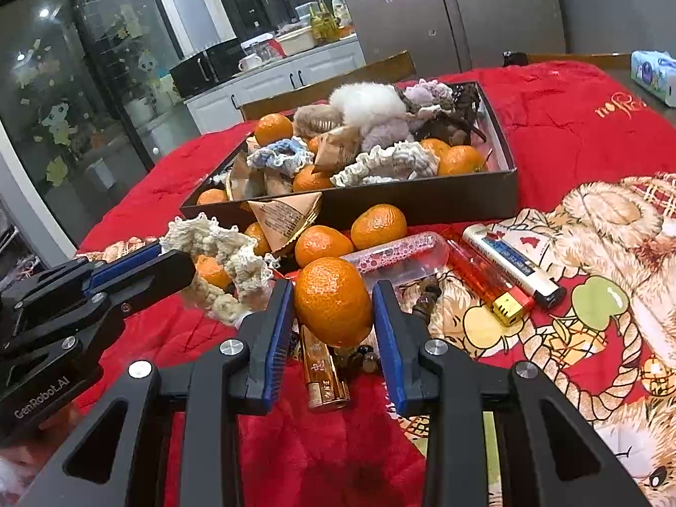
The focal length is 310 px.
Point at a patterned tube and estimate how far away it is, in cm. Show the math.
Location: (398, 256)
Edge pixels: (392, 241), (405, 284)
Size in the image = sqrt((405 - 392)**2 + (284 - 241)**2) = 45 px
Physical size ~ 2.6 cm
Distance from the camera = focal length * physical size / size in the image = 310 * 2.6 / 45 = 17.9 cm
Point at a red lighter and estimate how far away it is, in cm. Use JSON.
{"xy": [483, 276], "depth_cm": 15.9}
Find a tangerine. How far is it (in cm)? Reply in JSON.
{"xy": [333, 311], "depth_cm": 10.7}
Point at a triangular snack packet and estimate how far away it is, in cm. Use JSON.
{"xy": [288, 215], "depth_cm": 21.5}
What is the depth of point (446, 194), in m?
0.199
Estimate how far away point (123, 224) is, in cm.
43.6
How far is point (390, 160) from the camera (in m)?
0.209
